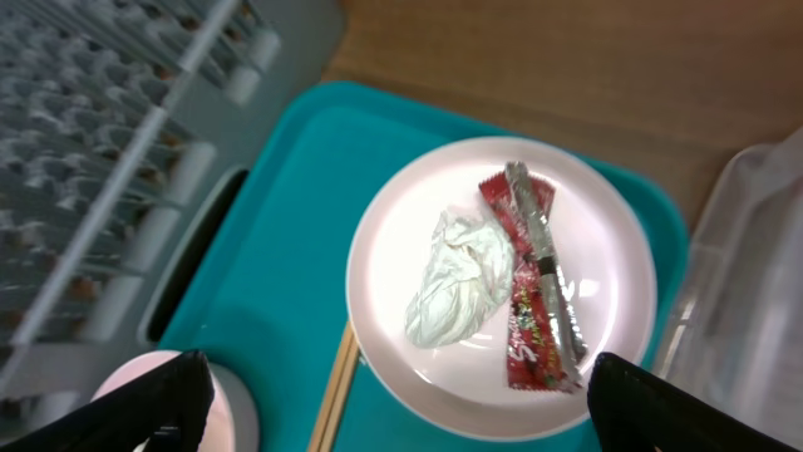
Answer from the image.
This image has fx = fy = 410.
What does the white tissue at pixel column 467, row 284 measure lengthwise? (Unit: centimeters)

Looks like 9.3cm.

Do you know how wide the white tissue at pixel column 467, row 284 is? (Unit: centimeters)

Looks like 5.7cm.

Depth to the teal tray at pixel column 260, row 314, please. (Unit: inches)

Around 12.3in.

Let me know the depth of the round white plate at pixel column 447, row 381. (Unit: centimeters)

Its depth is about 25.8cm.

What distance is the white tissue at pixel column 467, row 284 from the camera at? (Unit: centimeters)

The camera is 25.7cm from the white tissue at pixel column 467, row 284.

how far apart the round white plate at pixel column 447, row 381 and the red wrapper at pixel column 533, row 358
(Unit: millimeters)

roughly 56mm

